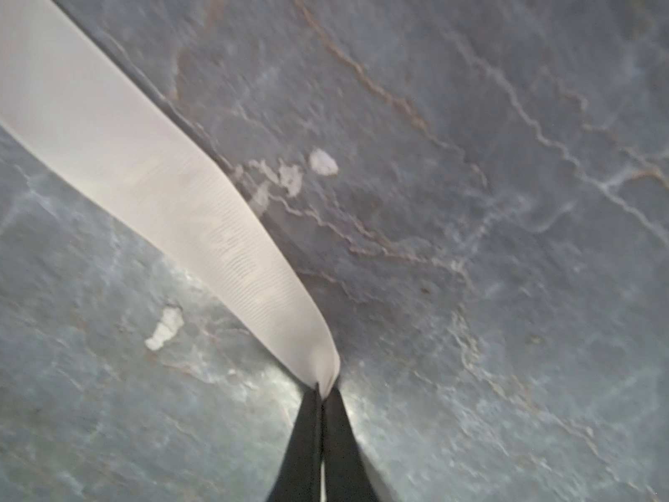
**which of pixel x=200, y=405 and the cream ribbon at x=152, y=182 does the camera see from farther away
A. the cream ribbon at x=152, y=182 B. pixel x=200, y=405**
B

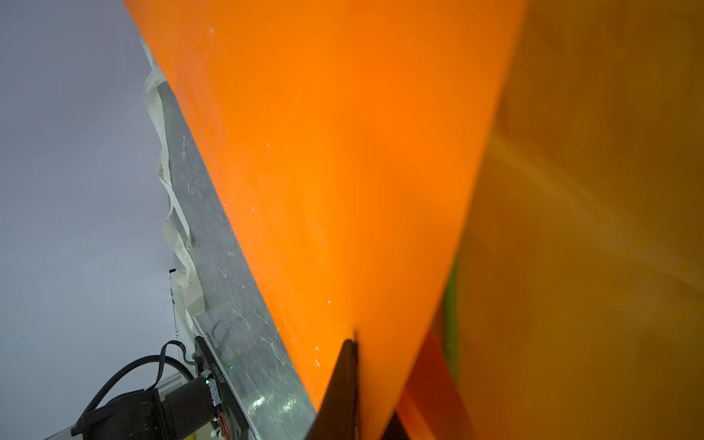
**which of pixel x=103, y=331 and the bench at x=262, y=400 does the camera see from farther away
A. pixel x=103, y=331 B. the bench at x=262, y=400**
A

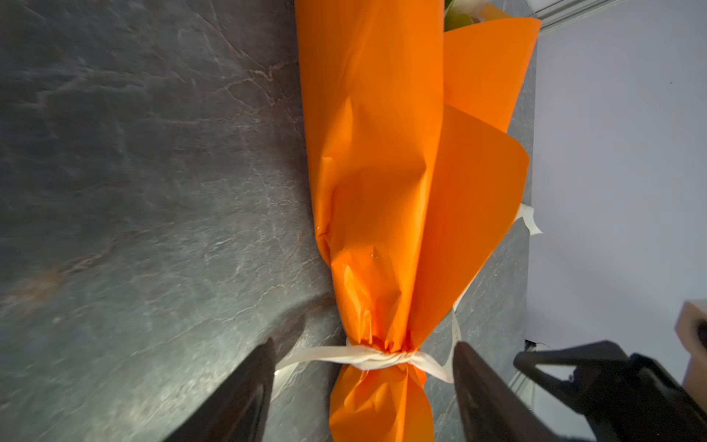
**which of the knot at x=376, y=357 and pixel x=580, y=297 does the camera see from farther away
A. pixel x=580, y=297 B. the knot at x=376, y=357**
A

